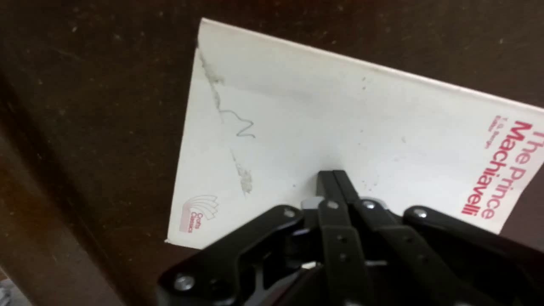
Operator: How far off is the white book near x=306, y=123 from whoever took this picture (centimetres)?
Robot: 16.5
Operator: Let me know the depth of the surface at x=293, y=145. In centimetres, please.
Robot: 16.9
Operator: How far into the scene is the surface at x=255, y=128, counting from the camera (centimetres)?
Robot: 16.6
Operator: For the log: distance between the white book near x=306, y=123 and the surface at x=52, y=127 (centimetres)?
Robot: 13.4
Operator: Looking at this photo, what's the depth of the surface at x=321, y=69 (centimetres)?
Robot: 15.5
Operator: Depth to the surface at x=217, y=139, please. In centimetres, please.
Robot: 16.8
Operator: Of the two, the surface at x=249, y=188 and the surface at x=271, y=74, which one is farther back?
Robot: surface at x=249, y=188
